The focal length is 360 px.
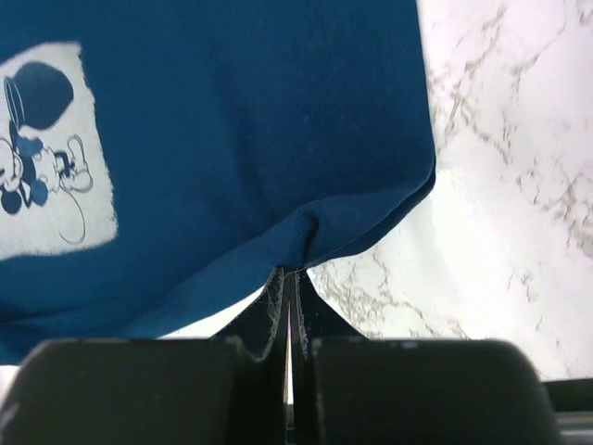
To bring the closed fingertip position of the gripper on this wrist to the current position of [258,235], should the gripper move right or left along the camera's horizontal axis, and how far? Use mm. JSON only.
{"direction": "left", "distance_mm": 26}

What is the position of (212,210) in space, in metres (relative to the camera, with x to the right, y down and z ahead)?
(-0.066, -0.010, 0.289)

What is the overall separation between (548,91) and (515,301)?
0.440ft

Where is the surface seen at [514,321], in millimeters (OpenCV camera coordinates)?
(148, 66, 241)

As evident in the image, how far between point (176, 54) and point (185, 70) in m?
0.014

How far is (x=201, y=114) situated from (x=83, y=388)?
0.270 meters

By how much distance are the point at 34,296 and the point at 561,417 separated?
453 millimetres

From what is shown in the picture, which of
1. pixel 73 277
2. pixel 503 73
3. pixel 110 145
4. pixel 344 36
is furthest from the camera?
pixel 73 277

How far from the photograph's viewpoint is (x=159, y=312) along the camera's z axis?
0.310m

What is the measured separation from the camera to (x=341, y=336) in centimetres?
7.9

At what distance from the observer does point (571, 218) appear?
223 millimetres

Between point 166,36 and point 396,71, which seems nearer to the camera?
point 396,71

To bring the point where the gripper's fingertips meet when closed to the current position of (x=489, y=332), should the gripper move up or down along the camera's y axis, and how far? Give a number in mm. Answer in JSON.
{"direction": "down", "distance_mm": 54}

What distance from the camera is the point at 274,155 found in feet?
0.879

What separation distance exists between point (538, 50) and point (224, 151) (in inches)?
8.48

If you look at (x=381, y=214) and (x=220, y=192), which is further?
(x=220, y=192)

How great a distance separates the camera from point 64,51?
30.4 centimetres

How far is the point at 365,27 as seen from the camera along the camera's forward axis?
0.777 ft

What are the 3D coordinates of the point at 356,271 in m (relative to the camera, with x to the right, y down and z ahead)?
(0.045, 0.035, 0.265)

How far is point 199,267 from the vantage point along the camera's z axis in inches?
11.80

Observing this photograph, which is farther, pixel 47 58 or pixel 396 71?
pixel 47 58

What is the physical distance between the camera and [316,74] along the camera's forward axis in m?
0.250

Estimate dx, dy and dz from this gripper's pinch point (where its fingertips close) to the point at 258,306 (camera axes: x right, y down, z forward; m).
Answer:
(-0.008, 0.002, -0.050)

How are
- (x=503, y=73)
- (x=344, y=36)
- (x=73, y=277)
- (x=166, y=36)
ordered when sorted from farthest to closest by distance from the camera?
(x=73, y=277), (x=166, y=36), (x=344, y=36), (x=503, y=73)

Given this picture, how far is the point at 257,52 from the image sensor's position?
25.8 centimetres

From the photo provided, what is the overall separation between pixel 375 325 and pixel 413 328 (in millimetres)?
27

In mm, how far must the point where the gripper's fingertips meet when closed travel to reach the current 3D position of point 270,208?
131
